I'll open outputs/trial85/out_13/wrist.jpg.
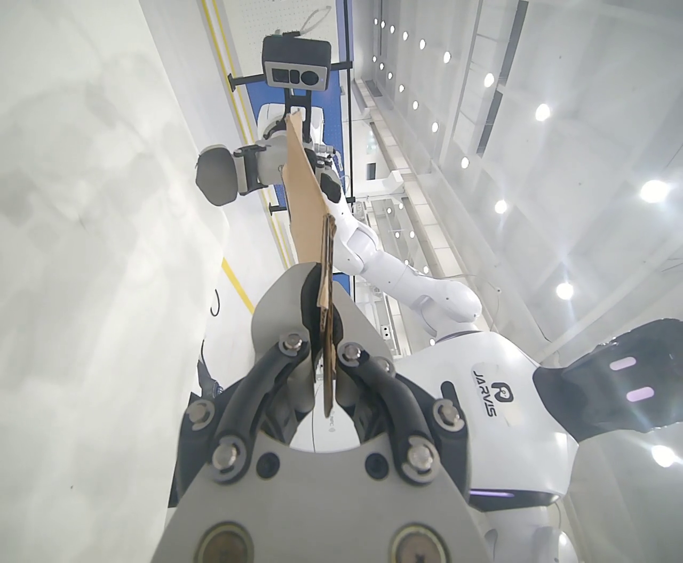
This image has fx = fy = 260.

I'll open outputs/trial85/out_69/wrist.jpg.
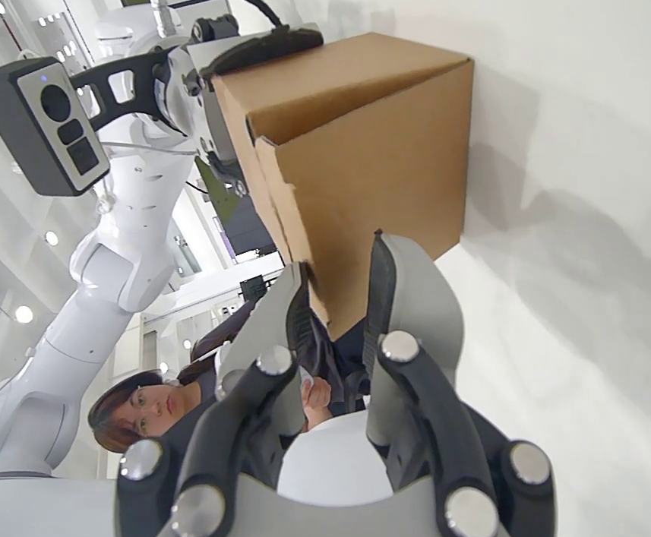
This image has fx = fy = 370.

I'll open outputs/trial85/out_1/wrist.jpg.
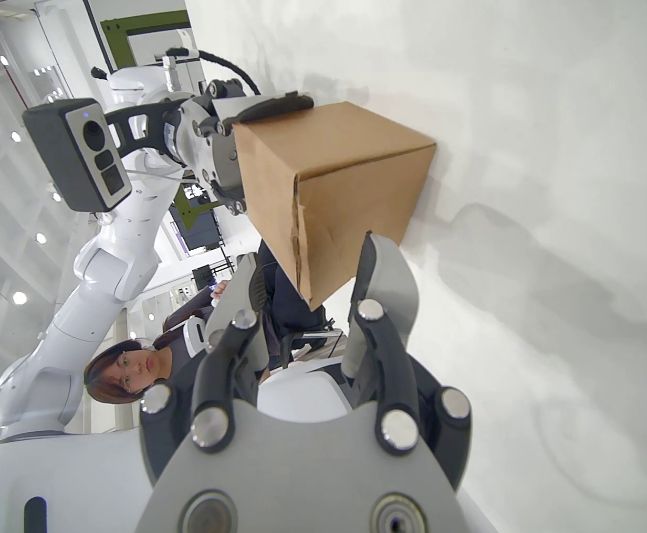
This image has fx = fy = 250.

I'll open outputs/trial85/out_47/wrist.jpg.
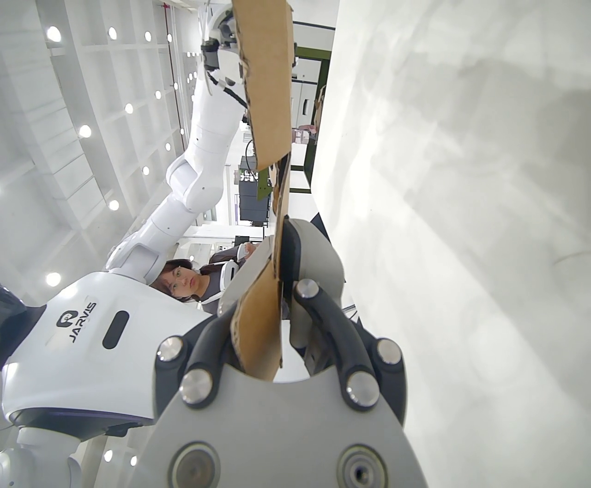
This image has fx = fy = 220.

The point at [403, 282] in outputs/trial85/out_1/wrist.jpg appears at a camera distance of 9.3 centimetres.
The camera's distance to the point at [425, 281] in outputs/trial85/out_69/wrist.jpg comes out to 9.5 centimetres.
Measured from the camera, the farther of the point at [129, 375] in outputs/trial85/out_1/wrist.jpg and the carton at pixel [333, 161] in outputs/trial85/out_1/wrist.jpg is the point at [129, 375] in outputs/trial85/out_1/wrist.jpg.
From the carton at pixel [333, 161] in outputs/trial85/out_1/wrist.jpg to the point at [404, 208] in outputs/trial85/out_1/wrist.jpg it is 6.4 centimetres.
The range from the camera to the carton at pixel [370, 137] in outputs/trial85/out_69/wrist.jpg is 10.5 centimetres.
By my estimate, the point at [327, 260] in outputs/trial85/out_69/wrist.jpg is 11.8 centimetres from the camera.
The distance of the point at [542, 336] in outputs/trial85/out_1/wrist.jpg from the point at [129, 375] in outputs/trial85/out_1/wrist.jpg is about 106.0 centimetres.
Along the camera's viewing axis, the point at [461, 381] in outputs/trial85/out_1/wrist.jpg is 19.1 centimetres out.
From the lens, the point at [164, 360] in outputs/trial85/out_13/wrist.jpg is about 38.0 centimetres away.
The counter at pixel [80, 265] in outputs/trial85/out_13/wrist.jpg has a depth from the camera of 25.5 centimetres.
